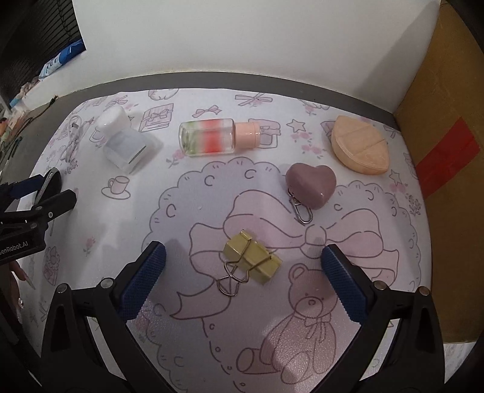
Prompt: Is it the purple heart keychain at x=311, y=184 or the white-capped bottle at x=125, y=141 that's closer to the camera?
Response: the purple heart keychain

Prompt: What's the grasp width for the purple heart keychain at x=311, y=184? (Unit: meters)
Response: 0.032 m

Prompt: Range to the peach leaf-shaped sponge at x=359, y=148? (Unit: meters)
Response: 0.133 m

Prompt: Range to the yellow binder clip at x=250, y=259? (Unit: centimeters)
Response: 9.7 cm

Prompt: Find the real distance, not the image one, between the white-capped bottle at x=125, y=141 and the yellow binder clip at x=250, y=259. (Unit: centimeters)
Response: 14.4 cm

